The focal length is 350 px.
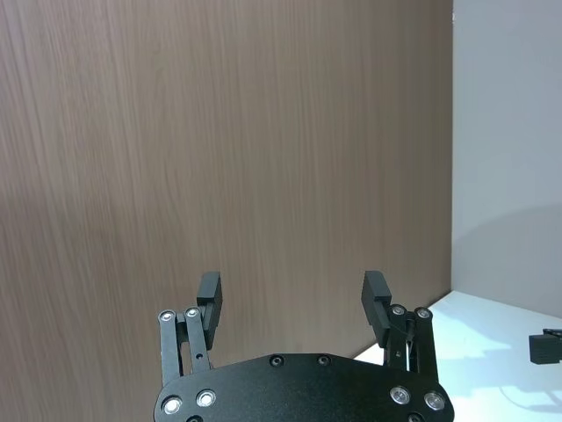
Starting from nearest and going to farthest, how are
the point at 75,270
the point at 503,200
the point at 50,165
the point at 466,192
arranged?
the point at 50,165 < the point at 75,270 < the point at 503,200 < the point at 466,192

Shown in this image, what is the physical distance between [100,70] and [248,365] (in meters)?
0.307

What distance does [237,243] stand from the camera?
435mm

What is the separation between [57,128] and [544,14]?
0.781 metres

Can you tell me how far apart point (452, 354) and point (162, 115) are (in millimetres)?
601

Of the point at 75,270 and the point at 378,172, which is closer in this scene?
the point at 75,270

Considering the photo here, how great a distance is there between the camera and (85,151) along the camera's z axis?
12.54 inches

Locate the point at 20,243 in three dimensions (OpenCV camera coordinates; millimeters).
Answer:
(-223, 26, 294)

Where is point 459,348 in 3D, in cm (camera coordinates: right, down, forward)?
(32.3, 24.4, 61.5)

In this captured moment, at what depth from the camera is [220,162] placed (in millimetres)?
408

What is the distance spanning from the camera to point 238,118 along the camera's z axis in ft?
1.368

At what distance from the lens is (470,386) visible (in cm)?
52.0

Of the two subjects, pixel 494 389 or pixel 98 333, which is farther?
pixel 494 389

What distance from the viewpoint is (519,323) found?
677 mm

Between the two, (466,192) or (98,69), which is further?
(466,192)

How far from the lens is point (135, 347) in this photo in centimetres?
36.5

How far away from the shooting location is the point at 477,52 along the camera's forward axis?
700mm

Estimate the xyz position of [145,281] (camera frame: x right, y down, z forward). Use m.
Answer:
(-0.143, 0.073, 0.366)

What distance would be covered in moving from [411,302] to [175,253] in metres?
0.543

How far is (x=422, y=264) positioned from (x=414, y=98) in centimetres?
34.3

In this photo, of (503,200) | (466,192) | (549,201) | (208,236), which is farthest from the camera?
(466,192)

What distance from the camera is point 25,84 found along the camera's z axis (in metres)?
0.286
